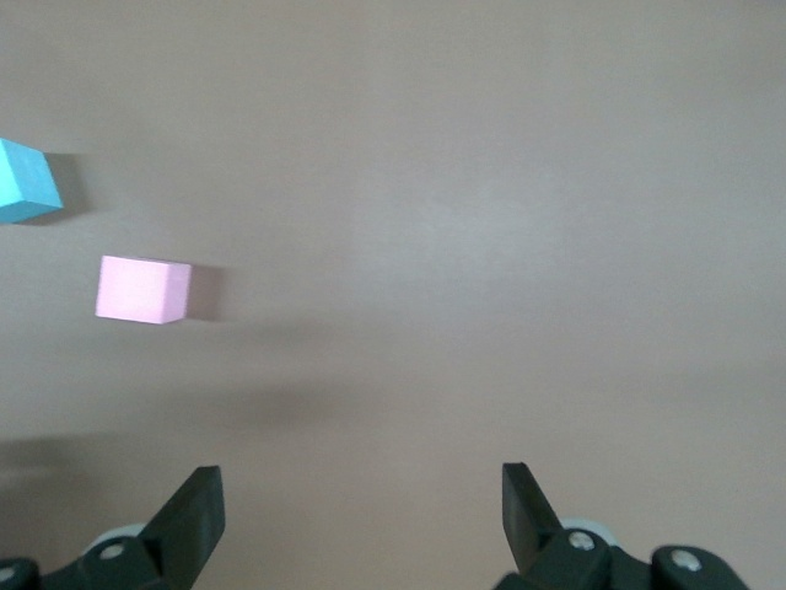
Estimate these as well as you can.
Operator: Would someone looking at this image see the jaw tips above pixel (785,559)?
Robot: Yes.
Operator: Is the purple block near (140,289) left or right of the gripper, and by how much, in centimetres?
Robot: That's 22.7 cm left.
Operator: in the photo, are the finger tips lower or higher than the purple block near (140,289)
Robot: In the photo, the finger tips appear lower than the purple block near (140,289).
